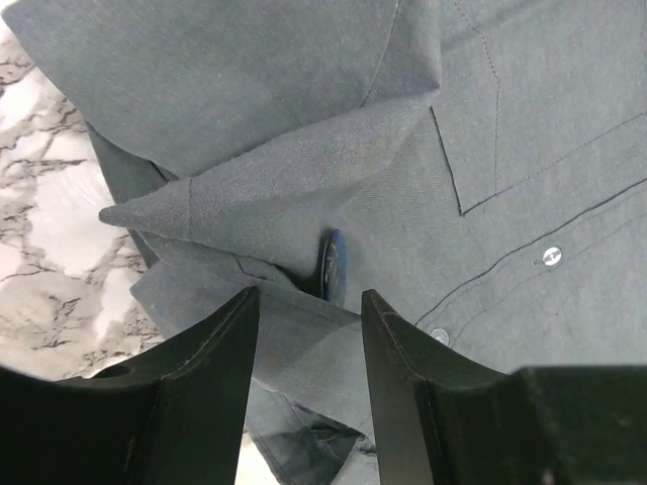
What's the camera's distance to the brooch at pixel (332, 265) in inches?
6.7 inches
Distance of point (549, 95) from the lens in inches?
7.7 inches
Estimate the real-world distance between the chest pocket at pixel (547, 91) and the brooch at pixel (332, 265). Report lengths in inches.
5.4 inches
How much larger is the depth of point (287, 460) than that of point (280, 72) in inches?
3.1 inches
Depth difference? the chest pocket at pixel (547, 91) vs. point (104, 86). Report lengths in inches.
2.2 inches
